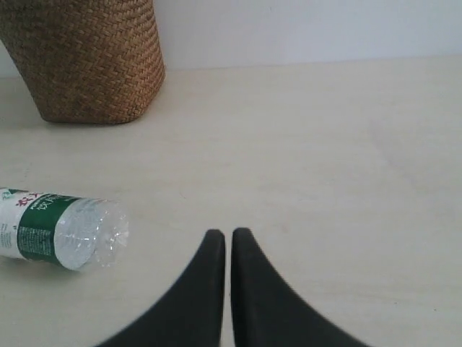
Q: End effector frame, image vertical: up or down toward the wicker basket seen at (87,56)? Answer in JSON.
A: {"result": "up"}
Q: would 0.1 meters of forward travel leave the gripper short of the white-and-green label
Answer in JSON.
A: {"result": true}
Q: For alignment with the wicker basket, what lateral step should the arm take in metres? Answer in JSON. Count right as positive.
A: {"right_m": -0.176}
